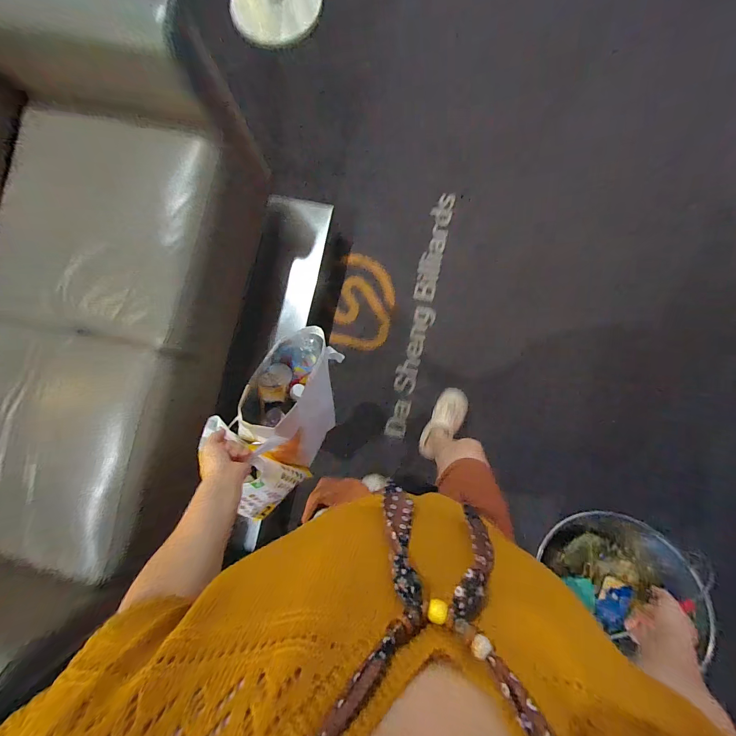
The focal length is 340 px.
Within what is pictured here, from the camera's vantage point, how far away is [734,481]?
4.901 feet

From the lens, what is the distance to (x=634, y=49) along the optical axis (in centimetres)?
167.3

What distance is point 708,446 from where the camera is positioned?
157.3 centimetres

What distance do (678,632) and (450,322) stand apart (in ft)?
3.617

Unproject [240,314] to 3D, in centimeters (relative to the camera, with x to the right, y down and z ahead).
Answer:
(-45.5, -19.2, 121.9)

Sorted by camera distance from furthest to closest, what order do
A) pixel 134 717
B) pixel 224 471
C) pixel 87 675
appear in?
pixel 224 471
pixel 87 675
pixel 134 717

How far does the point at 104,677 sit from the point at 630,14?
2737 millimetres

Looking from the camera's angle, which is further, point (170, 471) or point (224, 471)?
point (170, 471)

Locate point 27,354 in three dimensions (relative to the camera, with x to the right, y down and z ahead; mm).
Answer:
(-788, -32, 791)

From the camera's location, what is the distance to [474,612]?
0.692ft

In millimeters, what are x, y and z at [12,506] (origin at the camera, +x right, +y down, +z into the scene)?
(-785, 305, 753)

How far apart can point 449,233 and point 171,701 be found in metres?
1.509

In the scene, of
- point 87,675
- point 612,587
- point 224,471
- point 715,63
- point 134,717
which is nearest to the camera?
point 134,717

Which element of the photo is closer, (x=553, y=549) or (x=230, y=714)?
(x=230, y=714)

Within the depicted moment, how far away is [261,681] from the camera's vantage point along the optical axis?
0.569 ft

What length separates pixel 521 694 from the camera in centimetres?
17.1

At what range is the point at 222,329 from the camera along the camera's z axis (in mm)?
1098

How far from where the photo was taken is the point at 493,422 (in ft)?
4.636

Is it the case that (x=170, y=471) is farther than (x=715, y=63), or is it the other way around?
(x=715, y=63)

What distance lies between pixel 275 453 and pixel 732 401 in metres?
1.951

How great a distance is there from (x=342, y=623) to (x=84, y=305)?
3.125 feet

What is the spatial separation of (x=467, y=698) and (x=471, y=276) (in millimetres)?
1391

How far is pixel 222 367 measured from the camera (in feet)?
3.893
